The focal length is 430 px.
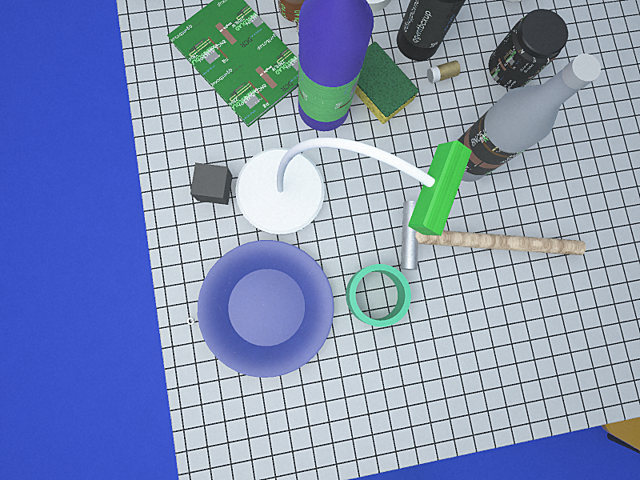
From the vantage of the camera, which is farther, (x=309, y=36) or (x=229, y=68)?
(x=229, y=68)

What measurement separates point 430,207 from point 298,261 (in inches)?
12.69

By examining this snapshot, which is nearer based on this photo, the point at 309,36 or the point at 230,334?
the point at 309,36

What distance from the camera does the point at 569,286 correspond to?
0.71 m

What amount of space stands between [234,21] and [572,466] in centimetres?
166.6

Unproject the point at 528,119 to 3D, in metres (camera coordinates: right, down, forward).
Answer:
(0.251, -0.145, 0.512)

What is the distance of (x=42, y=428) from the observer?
1.35 metres

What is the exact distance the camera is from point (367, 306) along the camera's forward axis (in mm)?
688

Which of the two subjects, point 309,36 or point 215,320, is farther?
point 215,320

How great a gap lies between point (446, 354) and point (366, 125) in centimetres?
40.4

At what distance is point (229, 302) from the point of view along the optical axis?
673 millimetres

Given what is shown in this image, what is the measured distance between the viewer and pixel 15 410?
4.451 ft

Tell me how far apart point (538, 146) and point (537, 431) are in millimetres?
473

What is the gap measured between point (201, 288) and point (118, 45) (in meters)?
1.29

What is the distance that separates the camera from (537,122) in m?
0.51

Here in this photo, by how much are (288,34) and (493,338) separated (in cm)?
62.2

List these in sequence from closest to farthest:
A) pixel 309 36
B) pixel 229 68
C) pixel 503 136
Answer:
pixel 309 36 → pixel 503 136 → pixel 229 68

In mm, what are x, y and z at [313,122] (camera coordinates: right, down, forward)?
(-11, -193, 694)

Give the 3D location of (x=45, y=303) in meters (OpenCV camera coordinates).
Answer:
(-0.907, 0.210, 1.403)

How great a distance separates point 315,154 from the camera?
0.72m

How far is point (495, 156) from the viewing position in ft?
1.97

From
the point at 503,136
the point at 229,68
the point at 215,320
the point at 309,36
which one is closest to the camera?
the point at 309,36

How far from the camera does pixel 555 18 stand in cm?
65.2
